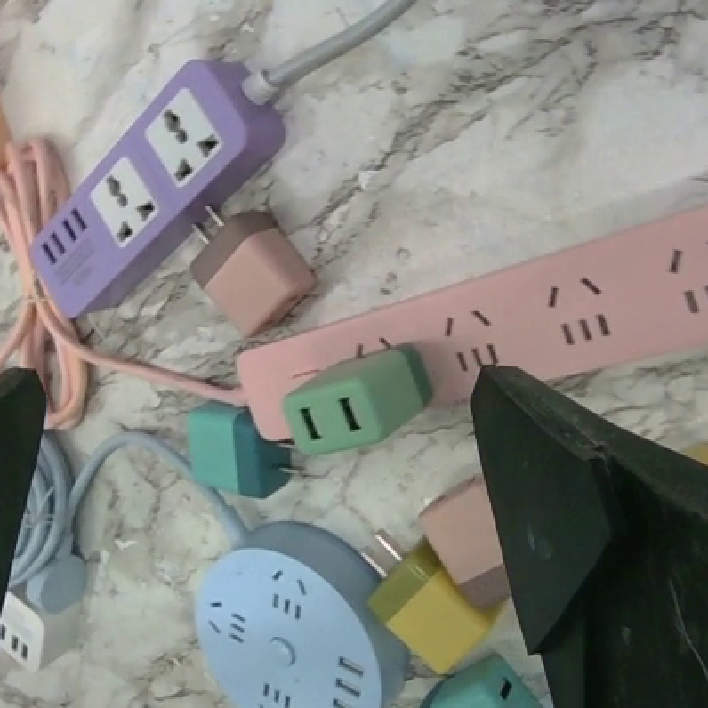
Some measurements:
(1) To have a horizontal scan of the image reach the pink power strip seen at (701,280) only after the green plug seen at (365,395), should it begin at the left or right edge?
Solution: Left
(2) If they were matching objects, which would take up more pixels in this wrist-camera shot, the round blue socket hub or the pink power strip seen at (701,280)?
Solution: The pink power strip
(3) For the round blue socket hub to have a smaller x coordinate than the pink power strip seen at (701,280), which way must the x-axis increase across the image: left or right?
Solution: Right
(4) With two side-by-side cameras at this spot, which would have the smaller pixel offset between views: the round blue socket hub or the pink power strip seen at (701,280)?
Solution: The round blue socket hub
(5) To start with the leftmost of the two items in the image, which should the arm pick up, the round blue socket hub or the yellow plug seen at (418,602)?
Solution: The round blue socket hub
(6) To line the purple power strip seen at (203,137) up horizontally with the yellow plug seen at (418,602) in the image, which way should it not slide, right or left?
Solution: Left
